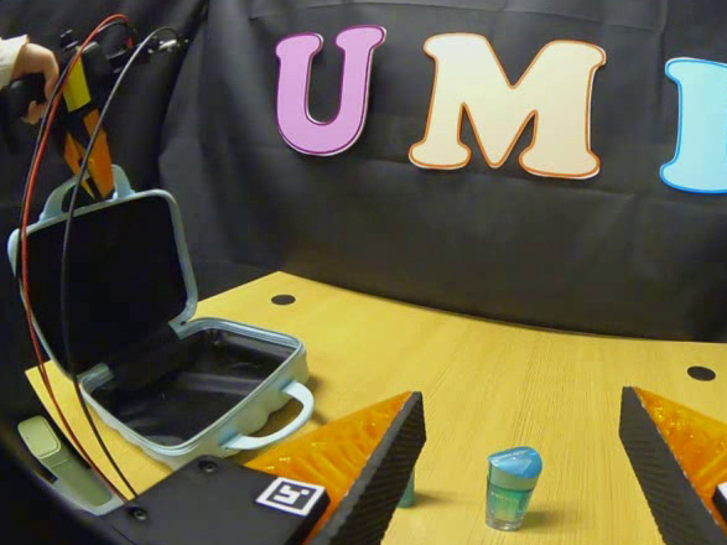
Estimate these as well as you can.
The camera sees the teal skin care bottle at column 512, row 489 at a depth of 25.4 centimetres.
The spot at pixel column 467, row 47 and the wooden table at column 538, row 362 are 69.0 centimetres apart.
Relative to the camera, the wooden table at column 538, row 362 sits at a depth of 62.0 centimetres.
The photo places the spot at pixel column 369, row 119 at a depth of 77.3 centimetres.
From the viewpoint of this photo, the spot at pixel column 398, row 100 is 73.5 centimetres away.
The depth of the spot at pixel column 524, row 208 is 67.5 centimetres.
